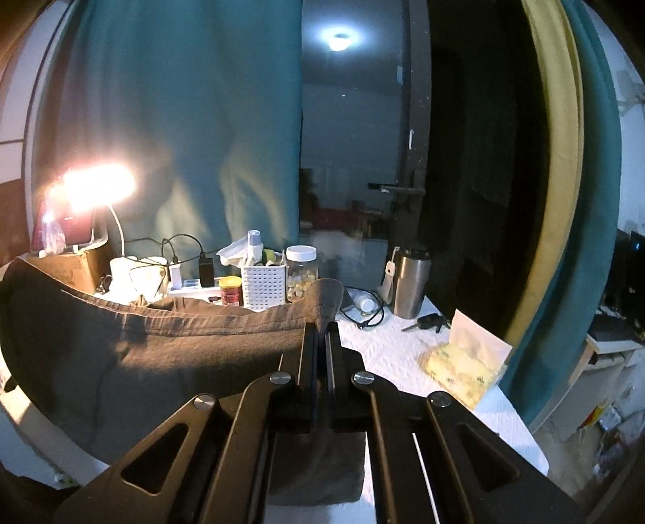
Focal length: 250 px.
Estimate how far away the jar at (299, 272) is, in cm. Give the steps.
Real span ≈ 6.8 cm
Opposite edges: (286, 273), (317, 272)
Span in the image = √((317 − 286)² + (273 − 272)²) = 31 px
Depth = focal length × real span ÷ span in the image = 250 × 6.8 ÷ 31 = 54.8 cm
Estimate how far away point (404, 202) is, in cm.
63.0
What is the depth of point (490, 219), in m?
0.626
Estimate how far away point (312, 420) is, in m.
0.064
